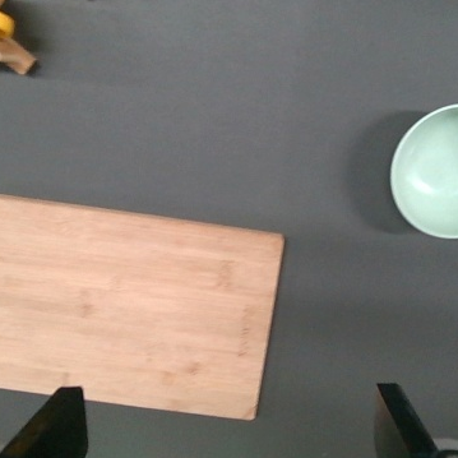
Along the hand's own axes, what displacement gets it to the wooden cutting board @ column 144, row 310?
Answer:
126 mm to the left, 66 mm down and 399 mm forward
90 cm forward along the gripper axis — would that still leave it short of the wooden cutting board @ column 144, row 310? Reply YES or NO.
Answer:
NO
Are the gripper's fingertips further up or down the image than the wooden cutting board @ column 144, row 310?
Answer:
down
